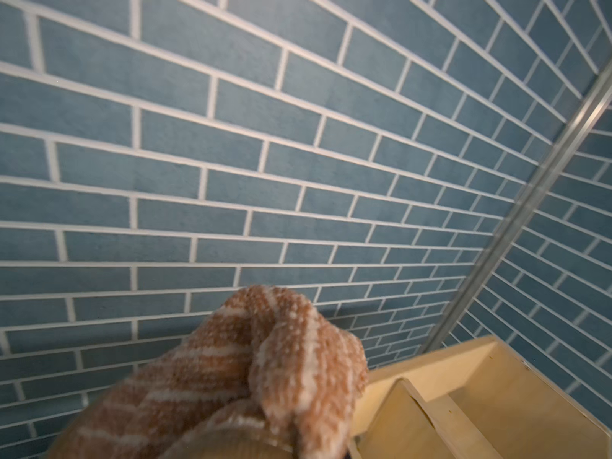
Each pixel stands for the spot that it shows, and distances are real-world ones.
Prompt: how far between pixel column 549, row 136 and pixel column 492, row 193
No need to be exact.
Response: 15cm

Prompt: Compute the depth of pixel column 528, row 101 in camera coordinates. No need to be exact.
Response: 45cm

Prompt: Can you tell how far pixel column 549, row 136 is from the camera? No need to be exact.
Response: 53cm

Prompt: What's the distance to pixel column 79, row 186 from the camera position? No need to be exact.
Response: 24cm

Prompt: What depth would a depth sensor at the camera report for pixel column 97, row 287? No need to be exact.
Response: 29cm

Prompt: Could you check if pixel column 475, row 168 is closer to the camera than 74cm?
Response: yep

